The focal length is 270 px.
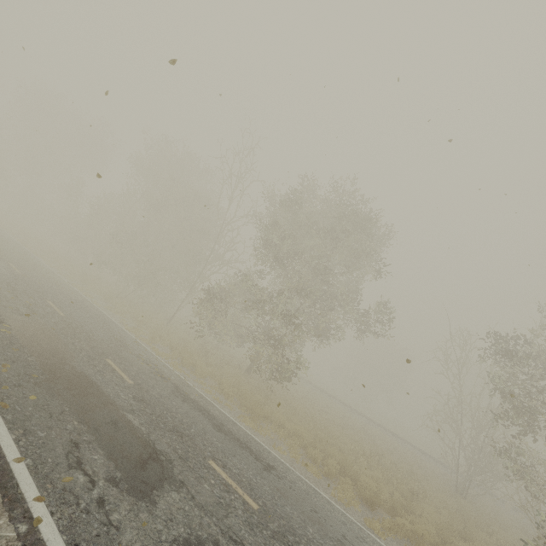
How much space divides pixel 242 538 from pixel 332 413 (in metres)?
22.3

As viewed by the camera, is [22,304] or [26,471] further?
[22,304]

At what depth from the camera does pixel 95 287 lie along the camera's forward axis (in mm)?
20875

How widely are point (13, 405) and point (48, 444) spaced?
1191 millimetres

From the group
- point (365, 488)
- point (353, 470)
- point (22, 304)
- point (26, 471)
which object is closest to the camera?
point (26, 471)

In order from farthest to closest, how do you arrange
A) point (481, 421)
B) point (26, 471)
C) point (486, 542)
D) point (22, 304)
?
point (481, 421)
point (486, 542)
point (22, 304)
point (26, 471)

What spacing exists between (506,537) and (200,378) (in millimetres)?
18819

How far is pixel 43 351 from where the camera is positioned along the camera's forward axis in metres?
7.42

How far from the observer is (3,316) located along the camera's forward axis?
8.18 m

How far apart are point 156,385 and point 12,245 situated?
18245mm

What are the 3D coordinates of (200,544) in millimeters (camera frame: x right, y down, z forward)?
(-1147, 4273, 4293)

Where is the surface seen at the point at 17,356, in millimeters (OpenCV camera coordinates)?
(-6179, 2011, 6602)

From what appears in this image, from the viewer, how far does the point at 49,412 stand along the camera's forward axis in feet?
17.6

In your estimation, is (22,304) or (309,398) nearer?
(22,304)

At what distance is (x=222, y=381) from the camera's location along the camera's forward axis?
1417 cm

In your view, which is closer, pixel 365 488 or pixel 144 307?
pixel 365 488

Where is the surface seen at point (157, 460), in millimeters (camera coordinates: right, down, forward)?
(-2382, 3858, 5625)

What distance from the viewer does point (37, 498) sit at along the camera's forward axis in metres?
3.72

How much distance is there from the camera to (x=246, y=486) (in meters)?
6.41
